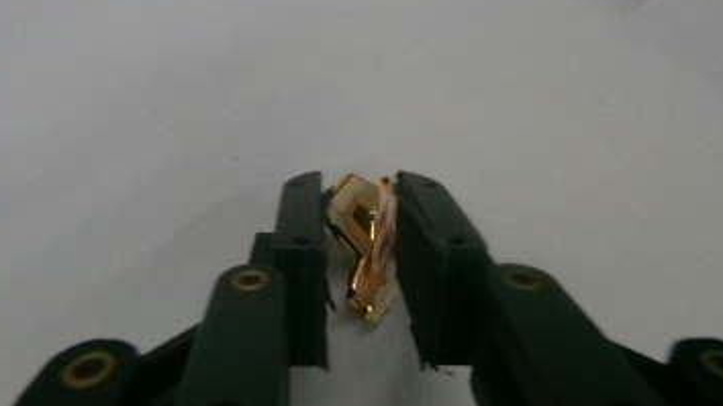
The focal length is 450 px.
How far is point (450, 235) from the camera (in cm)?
7.6
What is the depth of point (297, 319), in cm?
7.6
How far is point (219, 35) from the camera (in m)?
0.153
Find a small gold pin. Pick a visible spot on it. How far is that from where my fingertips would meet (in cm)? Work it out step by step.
Where the fingertips would meet: pixel (350, 215), depth ≈ 11.4 cm
Small gold pin: pixel (362, 211), depth ≈ 9.9 cm
Forward = object depth - fingertip depth = 9.9 - 11.4 = -1.5 cm
Right of the fingertips ≈ 0.1 cm
Down from the fingertips ≈ -0.2 cm
Total distance = sqrt(forward^2 + right^2 + down^2) = sqrt((-1.5)^2 + 0.1^2 + (-0.2)^2) = 1.5 cm
